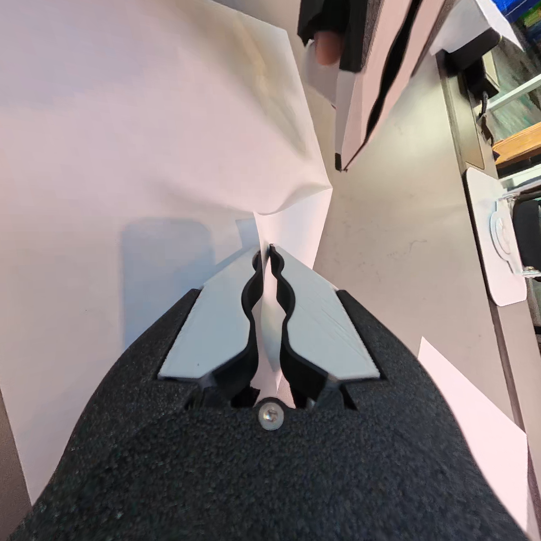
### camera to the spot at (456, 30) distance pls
35.2 centimetres

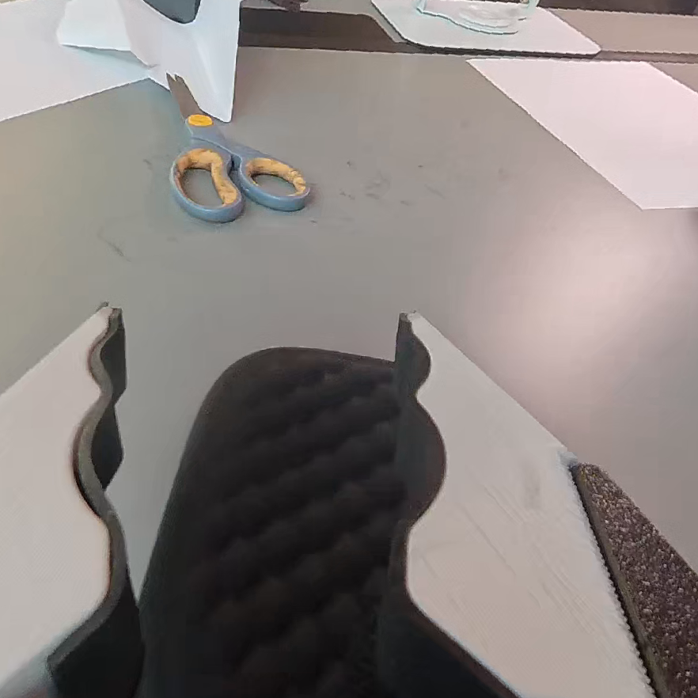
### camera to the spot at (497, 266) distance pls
39.7 centimetres

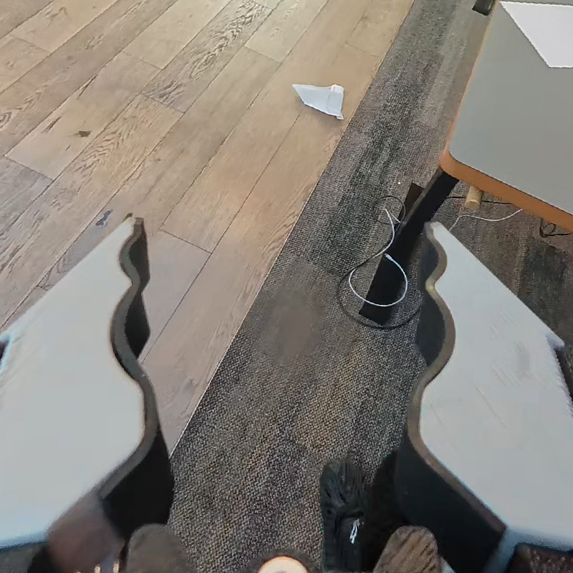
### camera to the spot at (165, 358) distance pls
122.6 centimetres

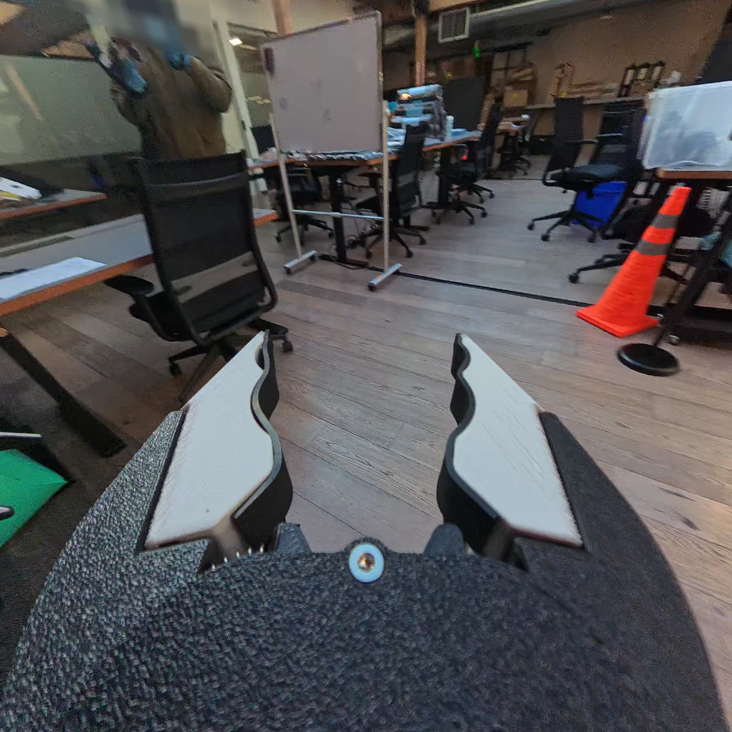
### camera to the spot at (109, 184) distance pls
435.3 centimetres

